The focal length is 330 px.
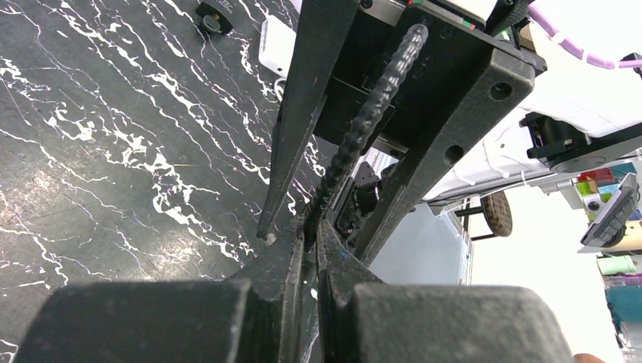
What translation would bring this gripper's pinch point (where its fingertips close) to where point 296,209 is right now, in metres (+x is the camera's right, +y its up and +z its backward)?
(-0.029, -0.024, -0.406)

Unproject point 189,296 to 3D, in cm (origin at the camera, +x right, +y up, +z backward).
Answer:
(-1.3, -1.1, -3.3)

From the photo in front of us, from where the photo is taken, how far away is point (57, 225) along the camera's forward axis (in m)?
0.315

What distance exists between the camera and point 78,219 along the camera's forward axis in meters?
0.329

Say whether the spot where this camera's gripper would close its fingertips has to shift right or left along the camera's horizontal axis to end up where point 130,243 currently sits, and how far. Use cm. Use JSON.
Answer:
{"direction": "left", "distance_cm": 20.1}

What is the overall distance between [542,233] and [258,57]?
2577mm

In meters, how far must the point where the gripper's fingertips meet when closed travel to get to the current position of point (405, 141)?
0.064

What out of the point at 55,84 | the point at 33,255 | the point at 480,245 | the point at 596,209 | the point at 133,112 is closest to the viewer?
the point at 33,255

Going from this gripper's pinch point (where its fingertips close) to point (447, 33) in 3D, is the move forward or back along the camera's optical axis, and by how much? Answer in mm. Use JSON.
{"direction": "back", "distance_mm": 19}

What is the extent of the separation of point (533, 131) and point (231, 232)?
42.4cm

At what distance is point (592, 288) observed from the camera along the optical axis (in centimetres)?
204.5

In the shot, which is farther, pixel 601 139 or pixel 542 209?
pixel 542 209

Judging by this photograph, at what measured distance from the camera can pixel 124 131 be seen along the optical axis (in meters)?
0.384

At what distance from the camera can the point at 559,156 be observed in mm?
400

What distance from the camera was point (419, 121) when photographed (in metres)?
0.156

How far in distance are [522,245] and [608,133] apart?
239.3 cm

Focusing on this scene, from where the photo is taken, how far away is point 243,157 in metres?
0.501

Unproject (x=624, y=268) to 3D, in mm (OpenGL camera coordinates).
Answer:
(2060, -556, -2156)

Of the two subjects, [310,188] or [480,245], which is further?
[480,245]

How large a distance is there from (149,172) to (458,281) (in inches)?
34.86

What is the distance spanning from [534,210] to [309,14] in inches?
114.95

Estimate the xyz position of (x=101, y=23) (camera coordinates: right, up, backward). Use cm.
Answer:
(-26.2, 19.8, -39.7)

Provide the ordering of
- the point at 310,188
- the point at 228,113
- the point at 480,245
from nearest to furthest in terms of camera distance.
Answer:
the point at 228,113 < the point at 310,188 < the point at 480,245

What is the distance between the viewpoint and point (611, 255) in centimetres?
224.9

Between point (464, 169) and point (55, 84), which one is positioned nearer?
point (55, 84)

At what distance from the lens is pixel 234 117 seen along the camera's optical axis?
50.8 cm

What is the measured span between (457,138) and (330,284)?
0.103m
